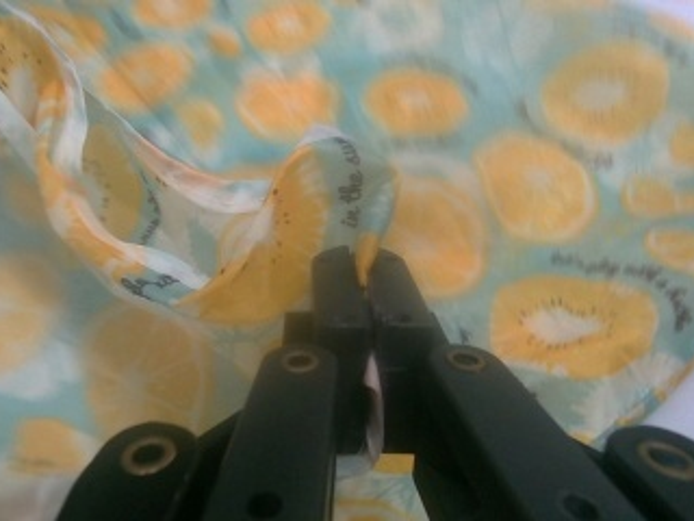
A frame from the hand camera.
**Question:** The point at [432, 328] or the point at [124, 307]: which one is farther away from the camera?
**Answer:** The point at [124, 307].

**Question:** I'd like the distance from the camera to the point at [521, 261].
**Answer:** About 174 millimeters.

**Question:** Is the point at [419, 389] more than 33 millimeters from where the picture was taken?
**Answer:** Yep.

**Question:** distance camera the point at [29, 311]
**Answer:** About 153 millimeters.

